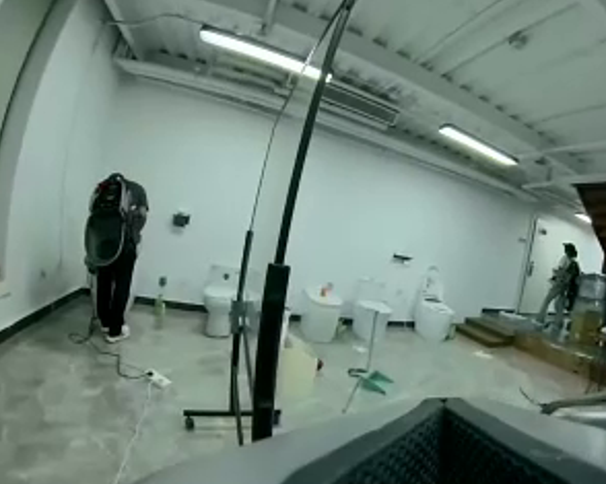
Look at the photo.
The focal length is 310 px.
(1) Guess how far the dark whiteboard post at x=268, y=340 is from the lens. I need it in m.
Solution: About 0.588 metres.
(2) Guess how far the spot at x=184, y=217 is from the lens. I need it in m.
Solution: About 3.967 metres.
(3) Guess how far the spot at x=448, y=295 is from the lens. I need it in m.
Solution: About 4.544 metres.
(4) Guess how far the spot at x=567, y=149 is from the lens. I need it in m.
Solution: About 2.599 metres.
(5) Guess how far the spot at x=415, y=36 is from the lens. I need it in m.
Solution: About 2.197 metres.
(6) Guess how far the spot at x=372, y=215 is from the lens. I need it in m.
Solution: About 4.282 metres.
